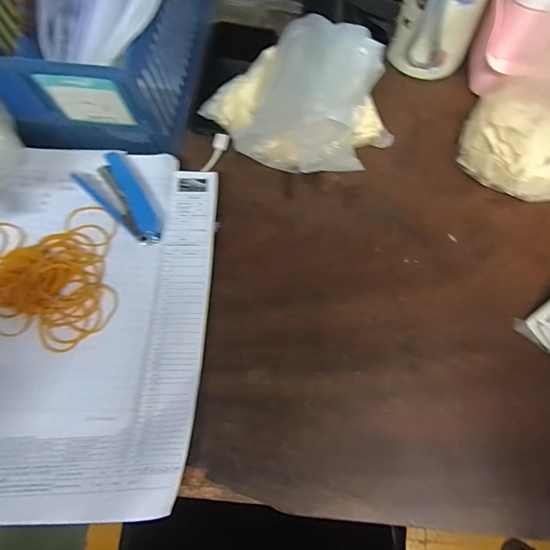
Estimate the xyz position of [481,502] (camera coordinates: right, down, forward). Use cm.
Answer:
(17.2, 18.9, 31.1)

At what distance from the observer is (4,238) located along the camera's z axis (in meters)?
0.385

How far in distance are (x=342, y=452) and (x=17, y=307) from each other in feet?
0.956

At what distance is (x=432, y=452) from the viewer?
32.7cm

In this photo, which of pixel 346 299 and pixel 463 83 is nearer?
pixel 346 299

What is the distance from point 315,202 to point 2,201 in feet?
0.917

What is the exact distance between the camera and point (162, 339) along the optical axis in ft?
1.192

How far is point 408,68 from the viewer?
1.465ft

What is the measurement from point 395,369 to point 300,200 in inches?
7.69

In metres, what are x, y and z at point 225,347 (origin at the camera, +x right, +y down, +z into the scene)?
(-0.040, 0.065, 0.371)

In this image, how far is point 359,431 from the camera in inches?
13.29

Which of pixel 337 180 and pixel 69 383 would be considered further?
pixel 337 180

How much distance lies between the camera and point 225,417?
1.162ft

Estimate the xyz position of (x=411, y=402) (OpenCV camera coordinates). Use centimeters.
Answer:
(12.3, 11.4, 34.4)

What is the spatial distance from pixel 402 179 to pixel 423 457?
276 mm

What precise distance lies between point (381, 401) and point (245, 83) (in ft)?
1.115

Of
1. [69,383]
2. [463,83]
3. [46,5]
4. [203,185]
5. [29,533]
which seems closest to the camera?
[46,5]

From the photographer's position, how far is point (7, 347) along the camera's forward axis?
360 mm

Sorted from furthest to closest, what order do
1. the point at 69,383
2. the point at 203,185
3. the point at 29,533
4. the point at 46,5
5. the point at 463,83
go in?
the point at 29,533
the point at 463,83
the point at 203,185
the point at 69,383
the point at 46,5

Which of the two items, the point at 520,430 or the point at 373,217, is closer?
the point at 520,430

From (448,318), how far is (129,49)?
0.354 metres

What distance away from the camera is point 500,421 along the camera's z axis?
0.327 meters

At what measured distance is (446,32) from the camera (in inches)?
15.53
